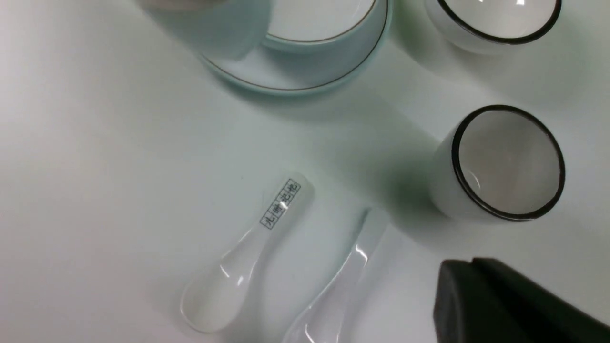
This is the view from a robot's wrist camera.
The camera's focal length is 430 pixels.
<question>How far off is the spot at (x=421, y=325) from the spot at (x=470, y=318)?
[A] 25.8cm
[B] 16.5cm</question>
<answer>[A] 25.8cm</answer>
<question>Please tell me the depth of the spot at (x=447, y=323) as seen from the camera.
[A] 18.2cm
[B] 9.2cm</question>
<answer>[B] 9.2cm</answer>
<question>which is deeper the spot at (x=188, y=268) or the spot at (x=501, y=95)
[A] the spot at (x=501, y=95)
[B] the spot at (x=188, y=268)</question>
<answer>[A] the spot at (x=501, y=95)</answer>
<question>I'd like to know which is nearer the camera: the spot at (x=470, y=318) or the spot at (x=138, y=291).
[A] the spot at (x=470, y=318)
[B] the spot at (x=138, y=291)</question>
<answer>[A] the spot at (x=470, y=318)</answer>
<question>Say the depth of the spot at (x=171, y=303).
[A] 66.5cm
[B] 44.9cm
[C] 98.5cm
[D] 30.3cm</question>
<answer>[D] 30.3cm</answer>
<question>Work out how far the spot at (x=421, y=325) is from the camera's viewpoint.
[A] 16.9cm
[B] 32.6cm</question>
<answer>[B] 32.6cm</answer>
